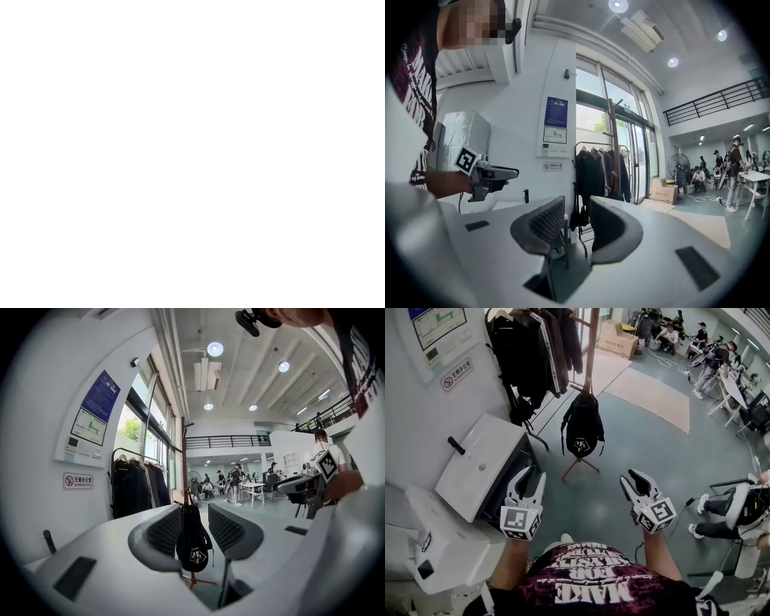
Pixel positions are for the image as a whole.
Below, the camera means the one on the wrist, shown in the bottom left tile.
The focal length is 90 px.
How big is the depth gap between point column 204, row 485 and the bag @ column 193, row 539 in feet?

13.9

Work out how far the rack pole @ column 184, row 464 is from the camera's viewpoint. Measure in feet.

2.1

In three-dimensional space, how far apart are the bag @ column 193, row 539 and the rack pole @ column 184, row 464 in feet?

1.6

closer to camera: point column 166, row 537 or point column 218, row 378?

point column 166, row 537

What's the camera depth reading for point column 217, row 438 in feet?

18.2

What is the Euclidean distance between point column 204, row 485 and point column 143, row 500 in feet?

13.8

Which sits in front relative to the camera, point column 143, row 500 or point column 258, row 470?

point column 143, row 500

